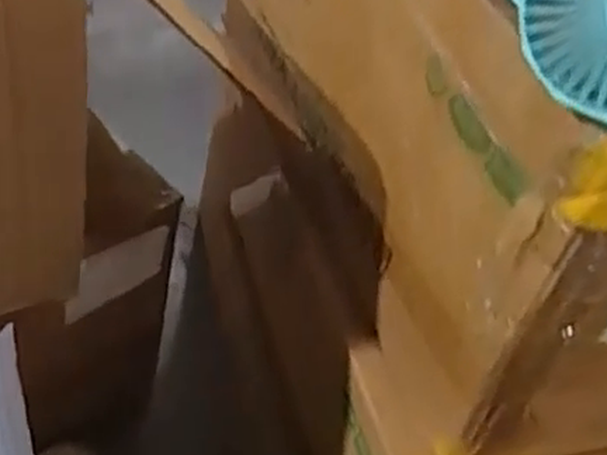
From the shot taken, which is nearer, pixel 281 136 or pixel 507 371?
pixel 507 371

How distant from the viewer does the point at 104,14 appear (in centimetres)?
128.8

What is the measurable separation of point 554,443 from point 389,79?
0.256 metres

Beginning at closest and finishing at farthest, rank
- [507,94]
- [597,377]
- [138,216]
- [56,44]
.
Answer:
1. [56,44]
2. [507,94]
3. [597,377]
4. [138,216]

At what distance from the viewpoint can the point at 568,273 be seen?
490 mm

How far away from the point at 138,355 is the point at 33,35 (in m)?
0.497

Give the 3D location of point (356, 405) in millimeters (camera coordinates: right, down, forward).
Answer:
(35, 126, 655)

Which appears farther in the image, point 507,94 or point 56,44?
point 507,94

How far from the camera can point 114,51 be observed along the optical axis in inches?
53.75

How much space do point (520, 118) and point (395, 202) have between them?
0.121m

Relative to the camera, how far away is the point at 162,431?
0.944m

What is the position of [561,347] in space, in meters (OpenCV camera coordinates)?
(0.138, 0.066, 0.530)

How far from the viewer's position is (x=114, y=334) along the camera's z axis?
0.817 metres

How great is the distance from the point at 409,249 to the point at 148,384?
0.400 m

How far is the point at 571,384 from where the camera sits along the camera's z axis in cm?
56.6

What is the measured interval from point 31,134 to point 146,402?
51.8 centimetres

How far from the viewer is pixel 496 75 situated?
0.494 meters

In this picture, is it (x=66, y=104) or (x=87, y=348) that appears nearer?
(x=66, y=104)

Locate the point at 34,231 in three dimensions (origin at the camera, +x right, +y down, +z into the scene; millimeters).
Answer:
(-157, 2, 507)

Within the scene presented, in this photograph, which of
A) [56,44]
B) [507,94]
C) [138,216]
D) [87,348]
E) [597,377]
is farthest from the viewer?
[87,348]

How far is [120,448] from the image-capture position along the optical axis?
0.948 meters

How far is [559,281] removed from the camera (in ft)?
1.621

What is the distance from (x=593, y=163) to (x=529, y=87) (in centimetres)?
6.3
